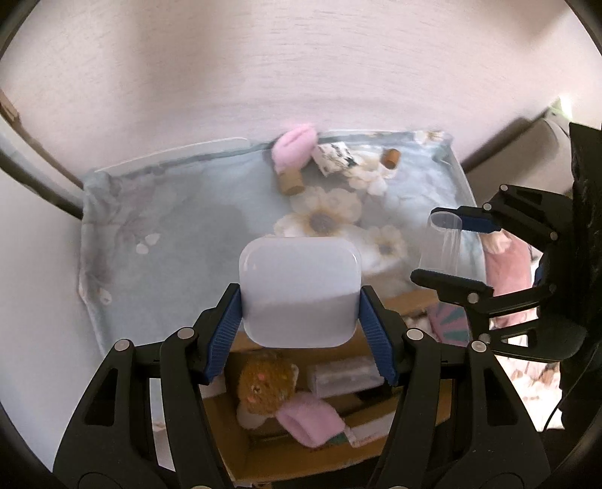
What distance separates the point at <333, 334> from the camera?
11.2cm

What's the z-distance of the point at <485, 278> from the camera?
28.2cm

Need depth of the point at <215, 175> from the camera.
33.8cm

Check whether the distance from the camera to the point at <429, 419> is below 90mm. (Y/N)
Y

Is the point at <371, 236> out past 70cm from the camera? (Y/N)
N

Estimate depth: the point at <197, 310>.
31.6cm

